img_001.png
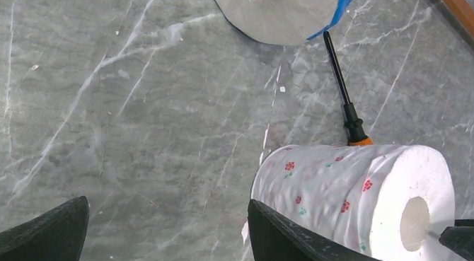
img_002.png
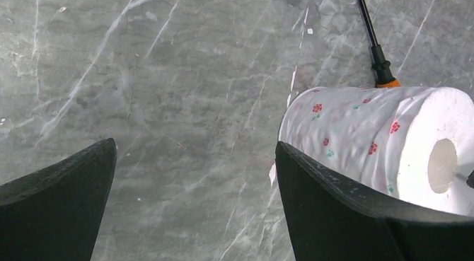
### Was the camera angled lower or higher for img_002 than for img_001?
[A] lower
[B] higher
[A]

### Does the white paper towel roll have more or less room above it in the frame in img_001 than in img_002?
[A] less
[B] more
[B]

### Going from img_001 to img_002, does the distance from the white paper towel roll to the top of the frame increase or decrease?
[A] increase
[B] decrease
[B]

